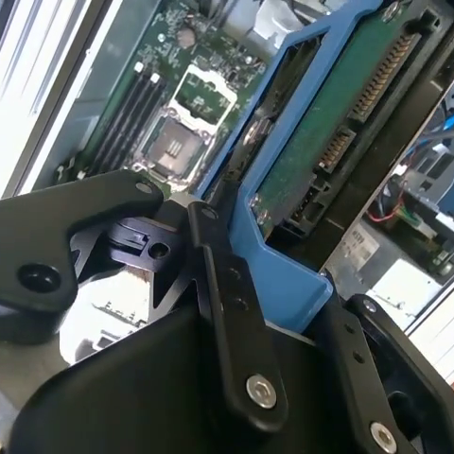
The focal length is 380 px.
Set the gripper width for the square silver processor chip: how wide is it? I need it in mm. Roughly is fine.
49 millimetres
